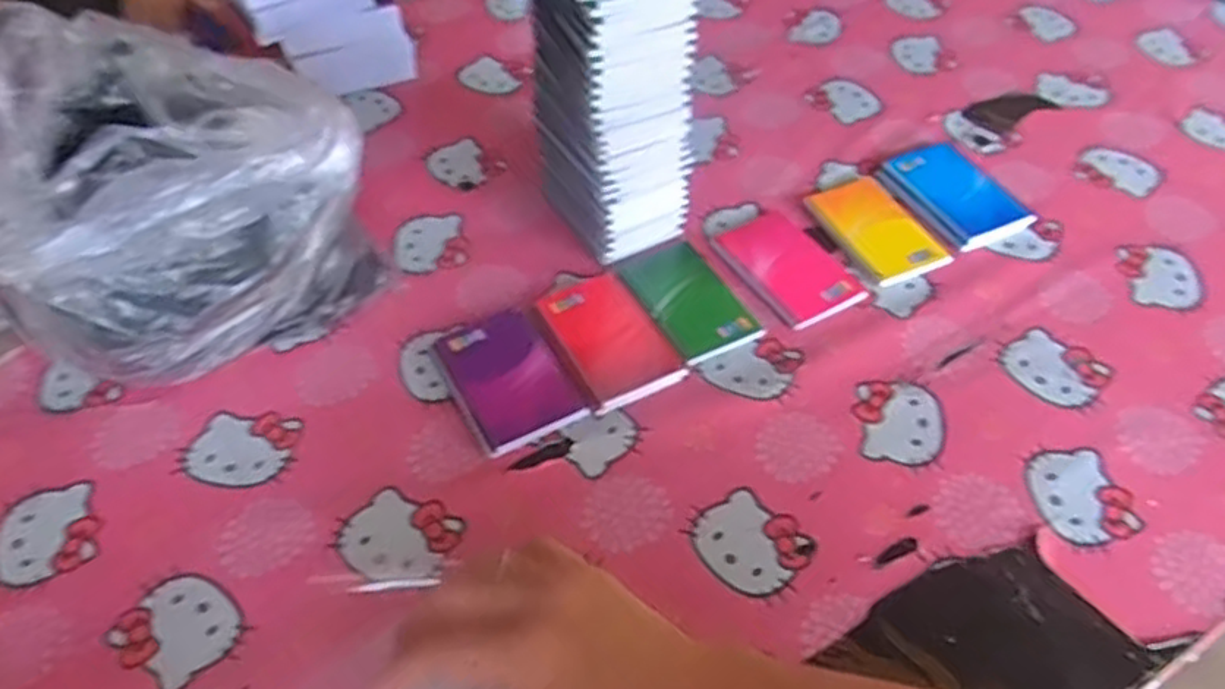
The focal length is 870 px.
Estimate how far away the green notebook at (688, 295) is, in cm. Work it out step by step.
Opposite edges: (647, 251), (727, 350)
True size ~ 11.5 cm
Size in pixels = sqrt((727 - 647)**2 + (350 - 251)**2) = 127 px
Distance from the camera = focal length * true size / size in pixels = 870 * 11.5 / 127 = 78.8 cm
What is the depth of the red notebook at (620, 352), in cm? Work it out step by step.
Opposite edges: (576, 281), (646, 396)
True size ~ 11.7 cm
Size in pixels = sqrt((646 - 576)**2 + (396 - 281)**2) = 135 px
Distance from the camera = focal length * true size / size in pixels = 870 * 11.7 / 135 = 75.4 cm
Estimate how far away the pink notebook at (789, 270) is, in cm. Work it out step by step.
Opposite edges: (711, 239), (868, 295)
True size ~ 15.6 cm
Size in pixels = sqrt((868 - 711)**2 + (295 - 239)**2) = 167 px
Distance from the camera = focal length * true size / size in pixels = 870 * 15.6 / 167 = 81.3 cm
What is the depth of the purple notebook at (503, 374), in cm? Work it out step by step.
Opposite edges: (480, 319), (540, 438)
True size ~ 11.1 cm
Size in pixels = sqrt((540 - 480)**2 + (438 - 319)**2) = 133 px
Distance from the camera = focal length * true size / size in pixels = 870 * 11.1 / 133 = 72.6 cm
